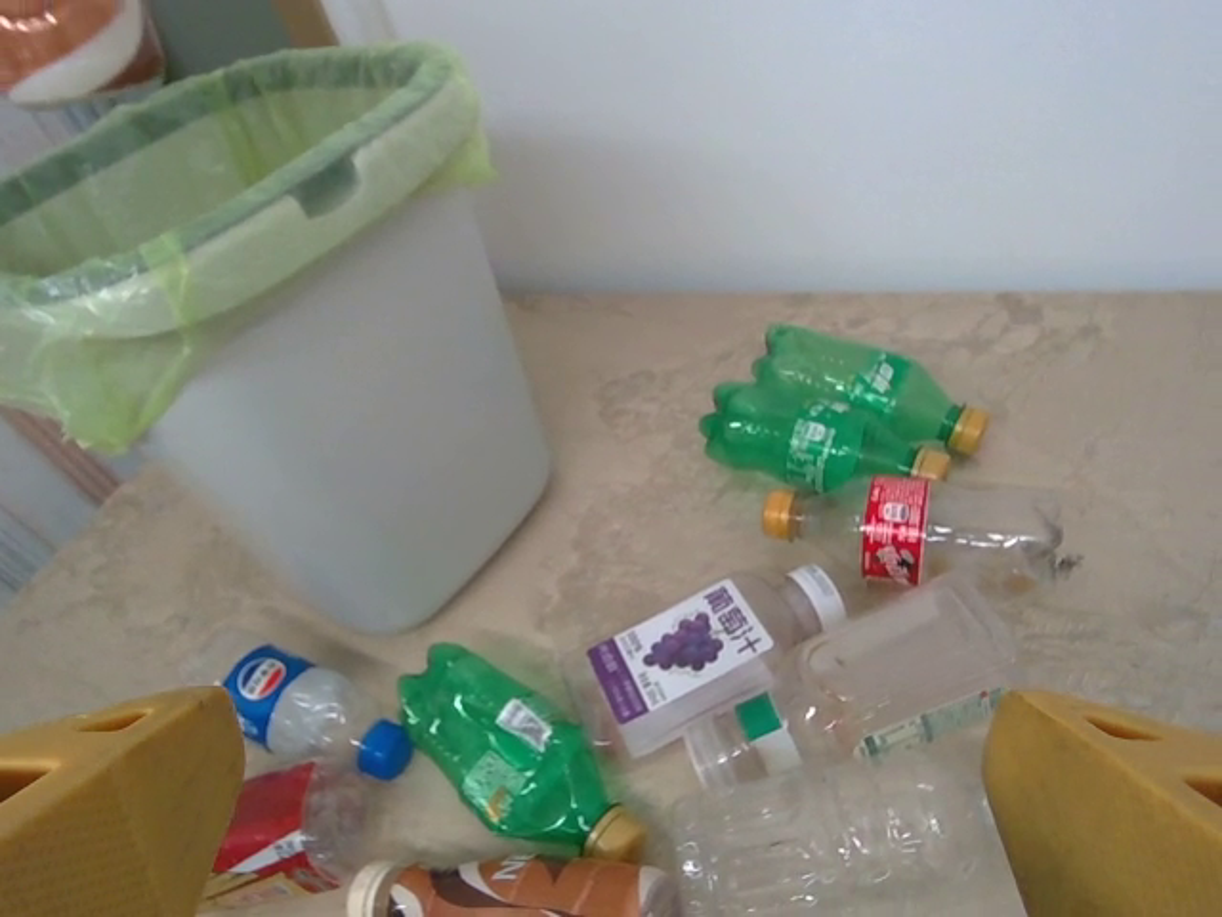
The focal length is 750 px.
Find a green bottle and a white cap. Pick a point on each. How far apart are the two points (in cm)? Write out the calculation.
Green bottle: at (516, 759), depth: about 39.2 cm
White cap: at (812, 577), depth: about 42.1 cm
Offset in the image plane: about 18.6 cm
Depth offset = 42.1 - 39.2 = 2.9 cm
Straight-line distance = sqrt(offset in the image plane^2 + depth offset^2) = sqrt(18.6^2 + 2.9^2) = 18.8 cm
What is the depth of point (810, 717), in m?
0.360
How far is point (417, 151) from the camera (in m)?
0.346
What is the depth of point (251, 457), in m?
0.368
